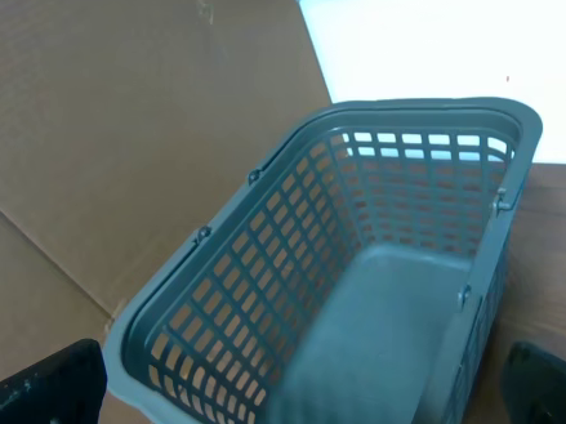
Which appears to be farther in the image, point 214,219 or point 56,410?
point 214,219

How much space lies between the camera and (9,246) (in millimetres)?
446

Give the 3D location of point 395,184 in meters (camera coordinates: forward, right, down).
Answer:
(0.593, 0.161, -0.039)

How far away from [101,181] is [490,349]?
0.53m

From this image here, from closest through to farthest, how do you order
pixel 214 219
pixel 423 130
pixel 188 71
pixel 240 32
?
pixel 214 219, pixel 423 130, pixel 188 71, pixel 240 32

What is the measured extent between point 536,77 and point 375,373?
52.3 cm

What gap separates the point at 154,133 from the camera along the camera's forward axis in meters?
0.56

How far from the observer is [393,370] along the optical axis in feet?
1.77

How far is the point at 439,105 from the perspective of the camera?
479 mm

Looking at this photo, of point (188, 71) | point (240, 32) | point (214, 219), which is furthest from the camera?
point (240, 32)

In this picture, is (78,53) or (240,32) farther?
(240,32)

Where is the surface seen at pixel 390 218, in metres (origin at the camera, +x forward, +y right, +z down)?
(0.645, 0.167, 0.010)

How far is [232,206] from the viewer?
475 mm

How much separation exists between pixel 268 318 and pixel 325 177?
0.710 ft

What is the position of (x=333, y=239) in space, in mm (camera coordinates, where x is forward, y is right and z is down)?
(644, 78, 42)

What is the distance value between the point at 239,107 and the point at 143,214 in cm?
23.3

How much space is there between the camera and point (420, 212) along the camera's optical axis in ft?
1.98

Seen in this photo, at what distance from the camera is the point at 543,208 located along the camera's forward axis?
0.66m

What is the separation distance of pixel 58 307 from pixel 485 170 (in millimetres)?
523

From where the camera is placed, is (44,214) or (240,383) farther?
(240,383)

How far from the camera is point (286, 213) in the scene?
550 mm

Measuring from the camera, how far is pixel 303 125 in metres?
0.56

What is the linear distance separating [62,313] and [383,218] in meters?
0.46
